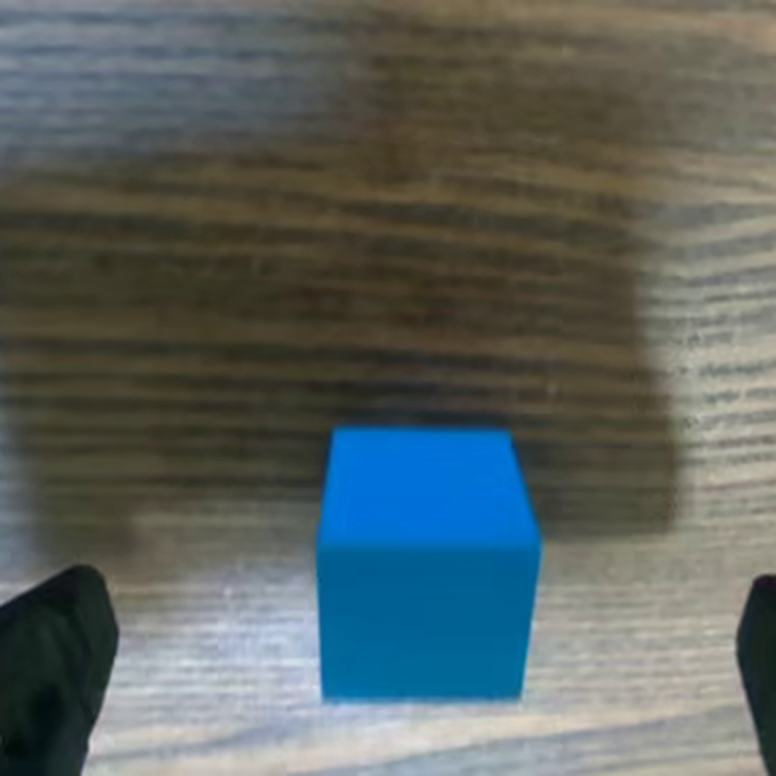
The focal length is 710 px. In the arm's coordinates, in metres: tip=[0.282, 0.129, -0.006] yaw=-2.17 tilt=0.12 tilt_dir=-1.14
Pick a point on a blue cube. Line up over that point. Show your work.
Blue cube: pixel (427, 529)
Where the gripper would land: (423, 611)
Offset right in the image ≈ 0.000 m
Offset up in the image ≈ 0.021 m
Image right, in the arm's axes = (cos(yaw), sin(yaw)) = (cos(-2.17), sin(-2.17)) = (-0.564, -0.826)
Image up, in the arm's axes = (-sin(yaw), cos(yaw)) = (0.826, -0.564)
Move = offset right * image right + offset up * image up = 0.000 * (-0.564, -0.826) + 0.021 * (0.826, -0.564) = (0.017, -0.012) m
Target = tip + move = (0.282, 0.129) + (0.017, -0.012) = (0.299, 0.117) m
Length of the move = sqrt(0.017^2 + (-0.012)^2) = 0.021 m
Lined up to begin with (within 0.02 m)? 0.021 >= 0.02, so no
